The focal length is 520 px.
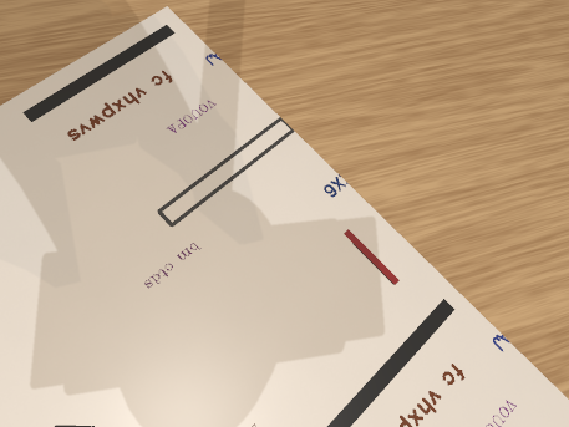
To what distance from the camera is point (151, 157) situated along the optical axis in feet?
0.701

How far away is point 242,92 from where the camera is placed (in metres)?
0.234

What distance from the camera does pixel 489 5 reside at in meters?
0.285

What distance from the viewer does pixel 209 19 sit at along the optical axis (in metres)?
0.247

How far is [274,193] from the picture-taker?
0.716ft

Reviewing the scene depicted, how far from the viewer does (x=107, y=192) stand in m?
0.204

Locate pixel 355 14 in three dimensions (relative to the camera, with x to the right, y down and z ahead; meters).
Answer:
(0.035, -0.100, 0.265)

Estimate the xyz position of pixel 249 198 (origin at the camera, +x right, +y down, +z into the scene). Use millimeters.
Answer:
(-15, -6, 215)

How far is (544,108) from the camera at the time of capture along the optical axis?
0.867 feet

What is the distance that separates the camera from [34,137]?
0.207 meters

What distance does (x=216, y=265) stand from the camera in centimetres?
20.1

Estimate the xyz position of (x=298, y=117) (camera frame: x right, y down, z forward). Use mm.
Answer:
(6, -43, 235)
